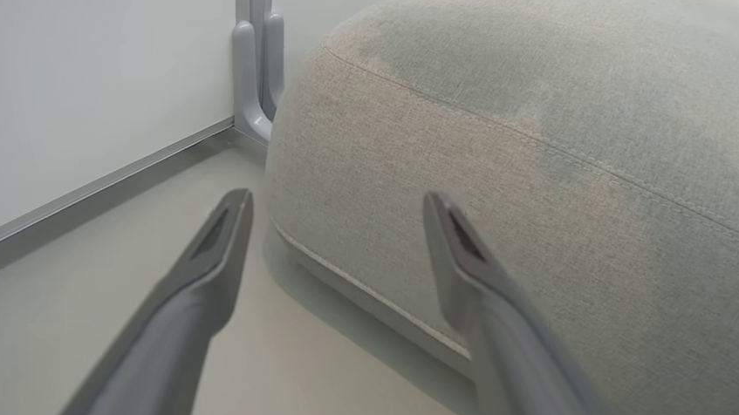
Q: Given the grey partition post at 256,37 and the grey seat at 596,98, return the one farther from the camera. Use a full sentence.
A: Between the grey seat at 596,98 and the grey partition post at 256,37, the one that lies farther from the camera is the grey partition post.
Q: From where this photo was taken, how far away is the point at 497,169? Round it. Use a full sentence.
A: Relative to the camera, the point at 497,169 sits at a depth of 13 inches.
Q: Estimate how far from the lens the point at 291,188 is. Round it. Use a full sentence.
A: Looking through the camera, the point at 291,188 is about 17 inches away.
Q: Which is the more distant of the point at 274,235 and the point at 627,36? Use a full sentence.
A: Depth comparison of the point at 274,235 and the point at 627,36: the farther is the point at 274,235.
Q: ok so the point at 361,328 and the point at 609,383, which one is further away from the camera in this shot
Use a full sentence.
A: Between the point at 609,383 and the point at 361,328, the one that lies farther from the camera is the point at 361,328.
